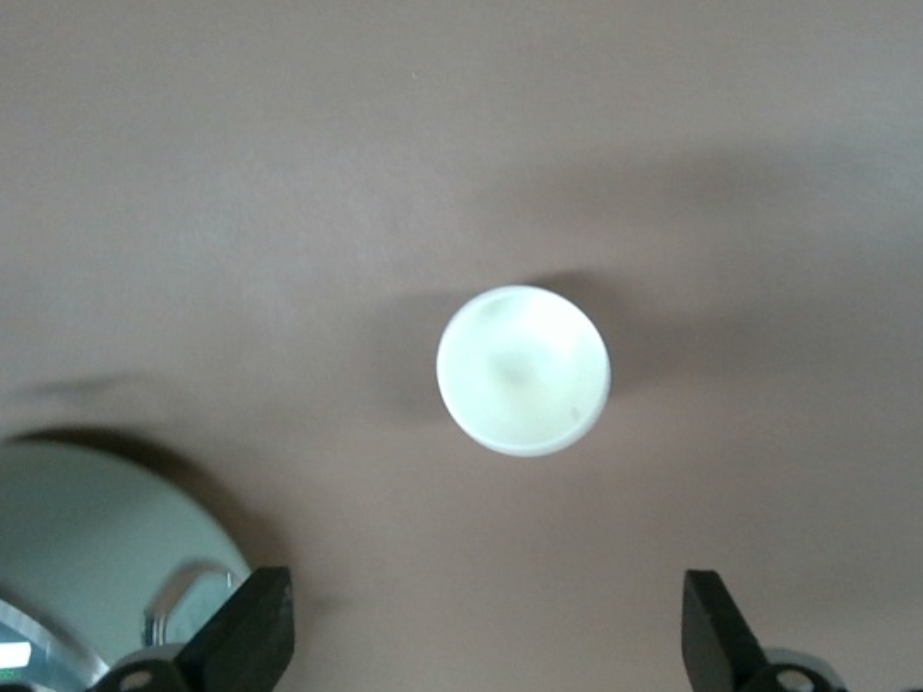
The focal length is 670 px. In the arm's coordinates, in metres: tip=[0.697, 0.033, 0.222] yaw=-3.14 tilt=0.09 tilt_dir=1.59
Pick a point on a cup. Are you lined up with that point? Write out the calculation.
Cup: at (524, 367)
Where the gripper would land: (506, 438)
Offset right in the picture ≈ 0.009 m
Offset up in the picture ≈ 0.032 m
Picture right, in the arm's axes = (cos(yaw), sin(yaw)) = (cos(-3.14), sin(-3.14)) = (-1.000, -0.002)
Picture up, in the arm's axes = (-sin(yaw), cos(yaw)) = (0.002, -1.000)
Move = offset right × picture right + offset up × picture up = 0.009 × (-1.000, -0.002) + 0.032 × (0.002, -1.000) = (-0.009, -0.032) m
Goal = tip + move = (0.697, 0.033) + (-0.009, -0.032) = (0.688, 0.001) m
Length of the move = √((-0.009)² + (-0.032)²) = 0.033 m
Lined up (within 0.02 m)? 0.033 ≥ 0.02, so no
